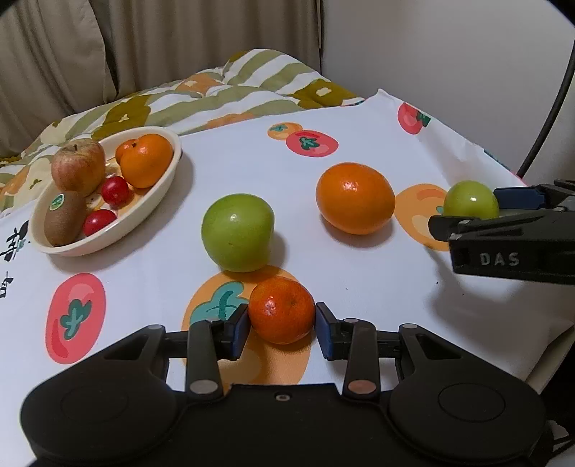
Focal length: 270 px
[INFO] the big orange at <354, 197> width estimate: 2.3 inches
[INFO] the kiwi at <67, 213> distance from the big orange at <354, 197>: 9.8 inches
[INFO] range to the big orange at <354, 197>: 6.9 inches
